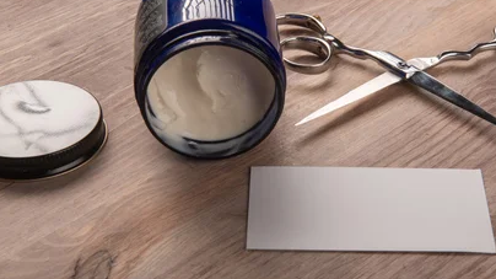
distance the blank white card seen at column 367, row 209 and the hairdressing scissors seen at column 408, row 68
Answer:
8.0 cm.
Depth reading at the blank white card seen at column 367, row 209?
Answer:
48.5 cm.
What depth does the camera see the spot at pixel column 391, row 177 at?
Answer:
49.6 cm.
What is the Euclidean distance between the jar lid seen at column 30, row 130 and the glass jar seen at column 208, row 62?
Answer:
7.4 cm.
